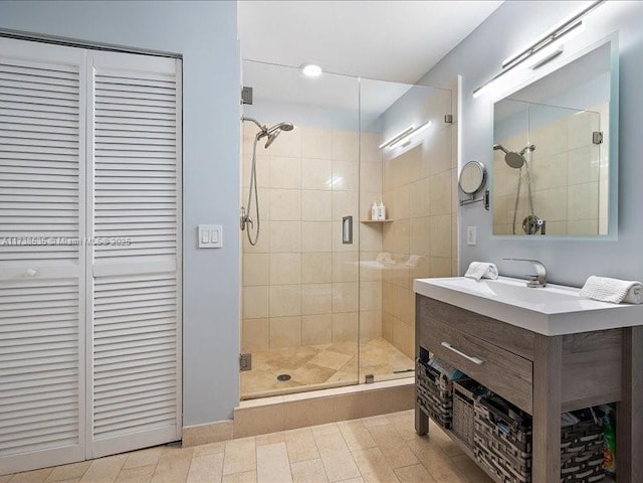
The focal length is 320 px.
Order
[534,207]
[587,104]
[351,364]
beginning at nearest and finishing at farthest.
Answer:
1. [587,104]
2. [534,207]
3. [351,364]

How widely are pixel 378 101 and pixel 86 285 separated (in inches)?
78.4

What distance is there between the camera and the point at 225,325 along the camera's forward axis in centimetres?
167

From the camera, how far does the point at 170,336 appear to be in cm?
162

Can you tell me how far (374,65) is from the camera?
2.45 m

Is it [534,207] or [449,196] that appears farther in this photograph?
[449,196]

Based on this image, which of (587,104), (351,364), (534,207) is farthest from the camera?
(351,364)

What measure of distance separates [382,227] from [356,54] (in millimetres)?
1259

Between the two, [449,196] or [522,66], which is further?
[449,196]

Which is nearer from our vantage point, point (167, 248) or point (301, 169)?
point (167, 248)

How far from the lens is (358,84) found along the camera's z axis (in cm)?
210

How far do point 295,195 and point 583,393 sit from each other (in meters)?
1.69

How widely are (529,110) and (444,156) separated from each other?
2.06ft

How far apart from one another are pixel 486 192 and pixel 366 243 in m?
0.80

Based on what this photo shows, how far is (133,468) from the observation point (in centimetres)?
147

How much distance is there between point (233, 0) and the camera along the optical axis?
5.31 feet

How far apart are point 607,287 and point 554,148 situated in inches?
27.5

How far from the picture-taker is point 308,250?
2.17m

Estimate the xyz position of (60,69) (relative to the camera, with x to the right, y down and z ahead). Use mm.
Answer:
(-1178, -774, 1451)

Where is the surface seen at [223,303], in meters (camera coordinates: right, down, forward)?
(-0.51, 0.32, 1.66)

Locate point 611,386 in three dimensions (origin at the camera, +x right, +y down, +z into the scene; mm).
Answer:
(979, 490, 1085)

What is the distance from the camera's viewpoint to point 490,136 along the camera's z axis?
1.88 m

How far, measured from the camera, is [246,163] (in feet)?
6.40
